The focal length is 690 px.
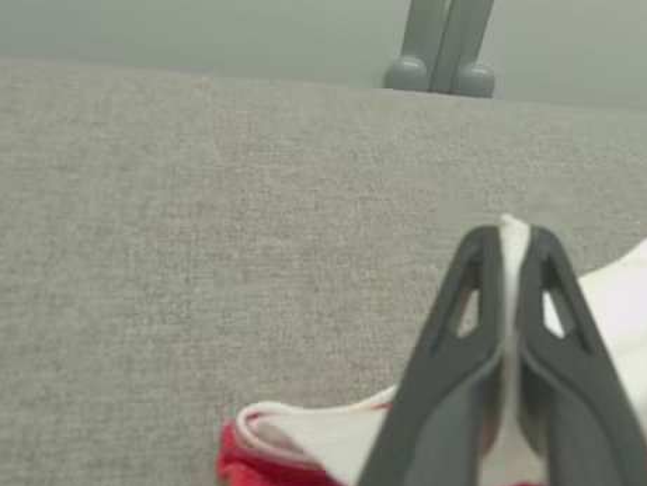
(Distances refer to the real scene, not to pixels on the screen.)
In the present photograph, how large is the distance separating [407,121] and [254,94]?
0.237ft

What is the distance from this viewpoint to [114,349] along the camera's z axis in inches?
8.14

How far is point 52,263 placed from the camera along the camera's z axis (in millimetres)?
228

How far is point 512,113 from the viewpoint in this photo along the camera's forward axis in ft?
1.155

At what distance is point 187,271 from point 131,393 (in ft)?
0.153

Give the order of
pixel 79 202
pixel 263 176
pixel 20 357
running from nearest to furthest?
1. pixel 20 357
2. pixel 79 202
3. pixel 263 176

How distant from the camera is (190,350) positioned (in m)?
0.208

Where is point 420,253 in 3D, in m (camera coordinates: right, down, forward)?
(0.035, 0.004, 0.247)

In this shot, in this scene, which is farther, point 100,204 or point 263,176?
point 263,176

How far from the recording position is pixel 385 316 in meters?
0.223

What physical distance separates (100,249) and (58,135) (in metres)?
0.070

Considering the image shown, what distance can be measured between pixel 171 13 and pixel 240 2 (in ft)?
0.186

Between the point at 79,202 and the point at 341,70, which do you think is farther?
the point at 341,70

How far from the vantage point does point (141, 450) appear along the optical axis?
184 mm

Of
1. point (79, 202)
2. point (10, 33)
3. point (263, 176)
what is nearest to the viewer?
point (79, 202)

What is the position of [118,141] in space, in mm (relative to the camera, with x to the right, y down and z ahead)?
(-76, -39, 283)

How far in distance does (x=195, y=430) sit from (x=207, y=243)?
7.1 cm

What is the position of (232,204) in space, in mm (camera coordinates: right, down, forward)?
(-31, -14, 258)

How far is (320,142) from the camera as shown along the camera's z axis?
0.300 metres

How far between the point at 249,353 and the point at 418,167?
12.0cm

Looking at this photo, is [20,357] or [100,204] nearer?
[20,357]

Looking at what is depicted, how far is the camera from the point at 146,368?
0.203 metres

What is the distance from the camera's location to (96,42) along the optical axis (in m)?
0.617
